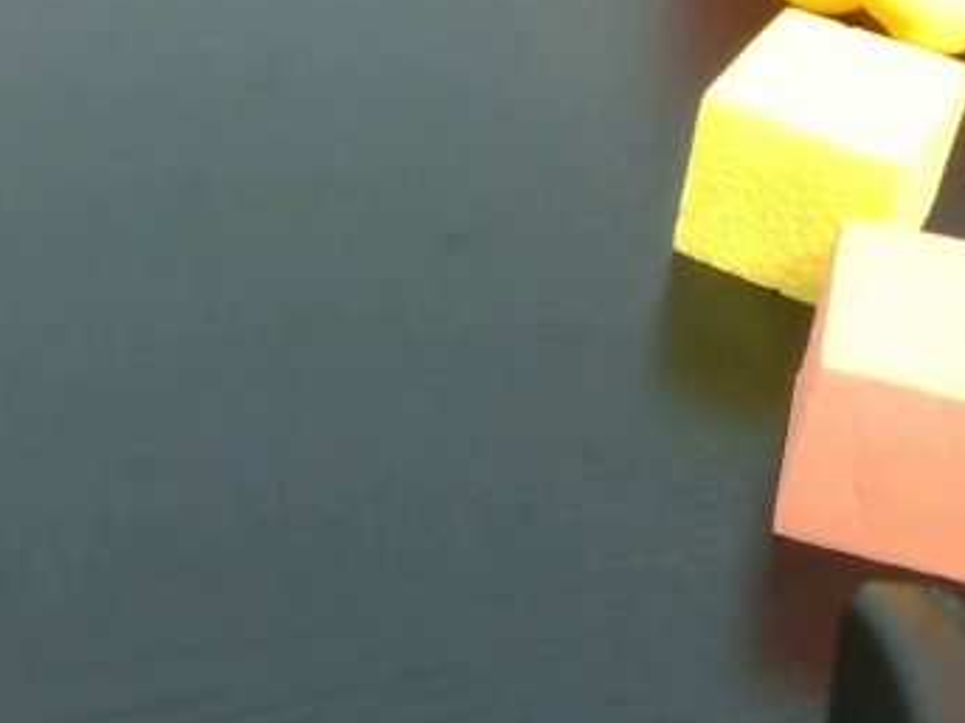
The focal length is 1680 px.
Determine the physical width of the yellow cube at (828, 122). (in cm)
4.3 cm
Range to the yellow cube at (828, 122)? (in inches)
10.6 in
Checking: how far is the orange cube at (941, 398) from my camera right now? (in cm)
22.4 cm
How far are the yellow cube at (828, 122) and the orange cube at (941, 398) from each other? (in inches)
2.4 in
